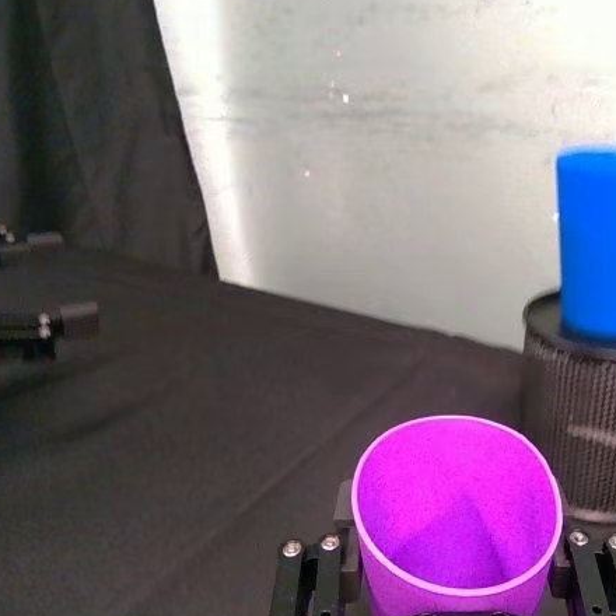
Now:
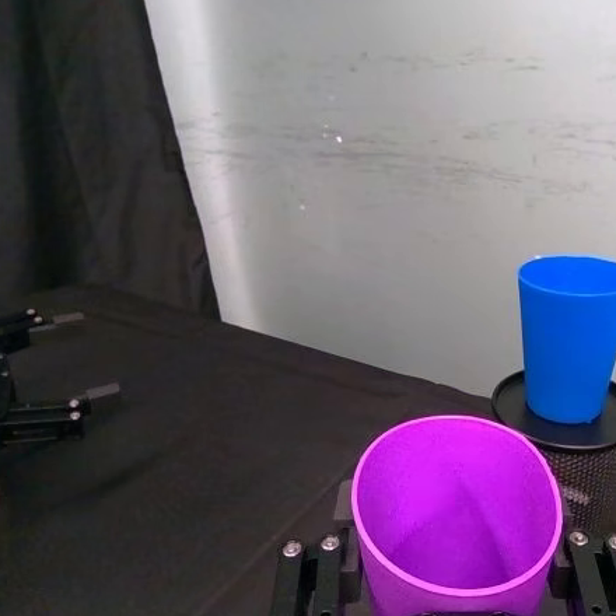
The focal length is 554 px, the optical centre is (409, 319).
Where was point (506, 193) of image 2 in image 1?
[522, 149]
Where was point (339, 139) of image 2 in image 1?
[346, 98]
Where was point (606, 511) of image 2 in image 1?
out of view
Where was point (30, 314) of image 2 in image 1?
[1, 233]
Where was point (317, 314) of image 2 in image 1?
[322, 288]
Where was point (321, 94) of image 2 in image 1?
[327, 50]
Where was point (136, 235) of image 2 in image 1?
[134, 201]
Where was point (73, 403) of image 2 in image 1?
[43, 319]
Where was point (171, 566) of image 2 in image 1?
[153, 508]
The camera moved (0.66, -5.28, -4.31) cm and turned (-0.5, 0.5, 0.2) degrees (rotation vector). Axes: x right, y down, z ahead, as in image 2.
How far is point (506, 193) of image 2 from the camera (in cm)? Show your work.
Match in image 1: (522, 149)
Lens distortion: small
With the camera's turn undone = (522, 149) rotated by (0.5, -0.5, -0.2) degrees = (517, 144)
Disparity in y = 144 - 193 = -49 px
Pixels from centre = 144 - 319 = -175 px
Depth = (focal length * move down - pixels from centre * move ahead) / disparity = (554 * (-5.28) - (-175) * (-4.31)) / (-49) = (-2925.12 - 754.25) / (-49) = -3679.37 / (-49) = 75.1 cm
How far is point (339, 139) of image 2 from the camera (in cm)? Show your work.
Match in image 1: (346, 98)
Lens distortion: small
With the camera's turn undone = (346, 98) rotated by (0.5, -0.5, -0.2) degrees = (340, 92)
Disparity in y = 92 - 139 = -47 px
Pixels from centre = 92 - 319 = -227 px
Depth = (focal length * move down - pixels from centre * move ahead) / disparity = (554 * (-5.28) - (-227) * (-4.31)) / (-47) = (-2925.12 - 978.37) / (-47) = -3903.49 / (-47) = 83.1 cm
